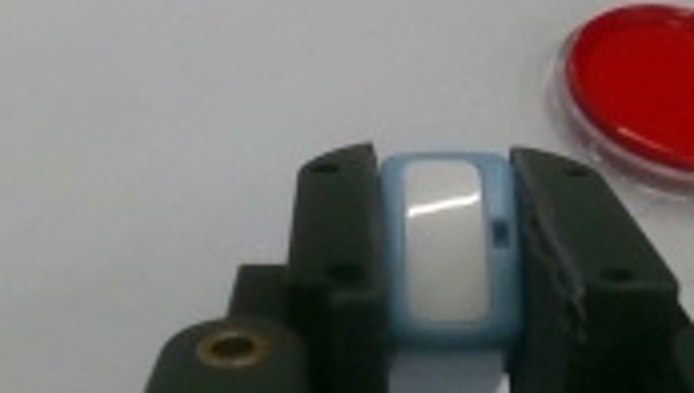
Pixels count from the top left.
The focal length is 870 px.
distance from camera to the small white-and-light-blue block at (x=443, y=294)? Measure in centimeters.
About 10.2 centimeters

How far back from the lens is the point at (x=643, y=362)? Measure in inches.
About 3.3 inches

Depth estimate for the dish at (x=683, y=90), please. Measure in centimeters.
About 27.7 centimeters

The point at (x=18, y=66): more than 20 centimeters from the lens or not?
Yes

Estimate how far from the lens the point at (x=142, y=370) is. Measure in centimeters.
About 21.1 centimeters

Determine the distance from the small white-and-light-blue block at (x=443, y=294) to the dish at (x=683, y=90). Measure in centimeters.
About 20.5 centimeters

